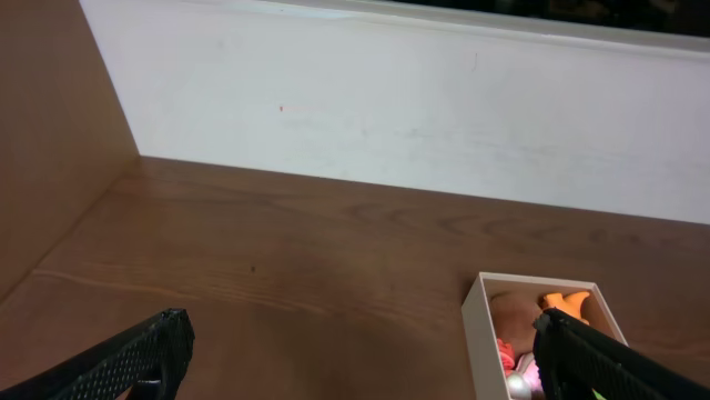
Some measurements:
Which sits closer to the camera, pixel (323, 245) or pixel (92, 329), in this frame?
Pixel (92, 329).
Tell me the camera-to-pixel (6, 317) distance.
~54.2 cm.
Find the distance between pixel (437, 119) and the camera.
~71.4 cm.
